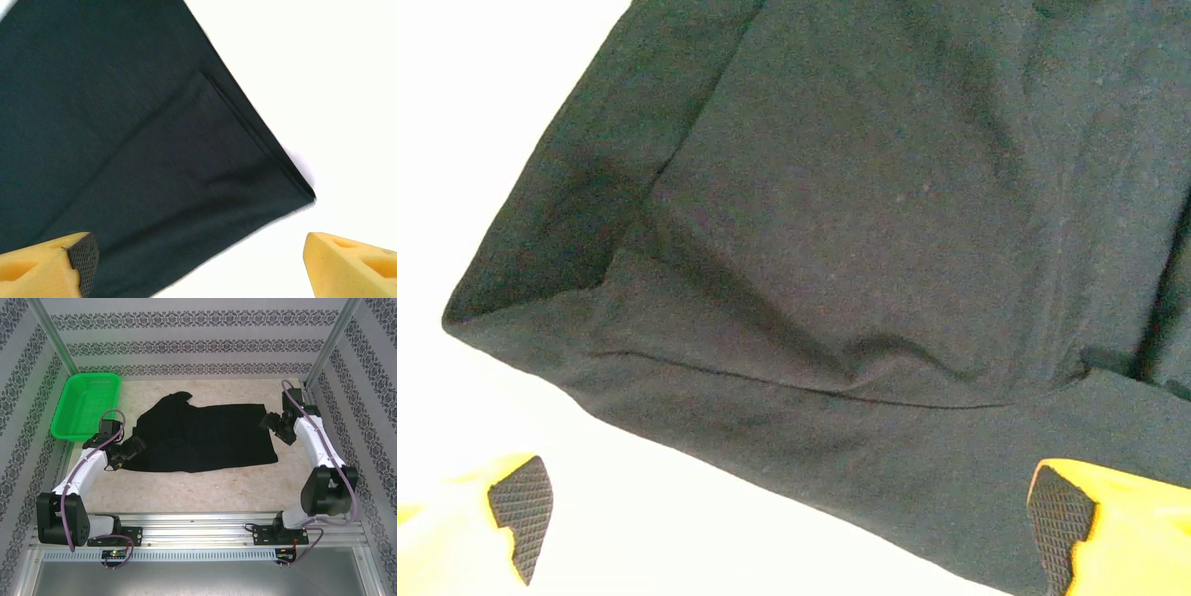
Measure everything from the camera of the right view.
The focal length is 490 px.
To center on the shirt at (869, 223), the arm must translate right.
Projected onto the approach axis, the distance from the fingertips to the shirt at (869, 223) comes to 115 mm.
